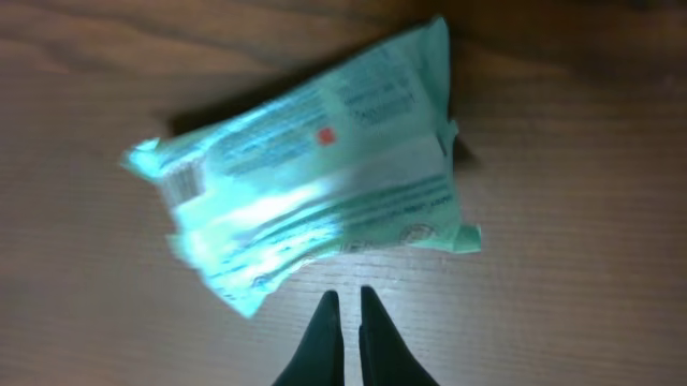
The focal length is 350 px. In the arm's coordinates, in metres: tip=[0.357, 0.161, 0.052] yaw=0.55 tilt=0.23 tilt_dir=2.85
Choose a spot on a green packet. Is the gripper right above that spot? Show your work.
Green packet: at (311, 204)
Where the gripper would land: (361, 235)
Error right in the image ~ -0.013 m
Error up in the image ~ 0.024 m
Image right, in the arm's axes = (cos(yaw), sin(yaw)) = (cos(0.55), sin(0.55)) = (0.853, 0.523)
Image up, in the arm's axes = (-sin(yaw), cos(yaw)) = (-0.523, 0.853)
Move = error right * image right + error up * image up = -0.013 * (0.853, 0.523) + 0.024 * (-0.523, 0.853) = (-0.024, 0.014) m
New position = tip + move = (0.357, 0.161) + (-0.024, 0.014) = (0.333, 0.175) m
Length of the move = sqrt((-0.024)**2 + 0.014**2) = 0.028 m
Lined up (within 0.02 m)? 0.028 >= 0.02, so no
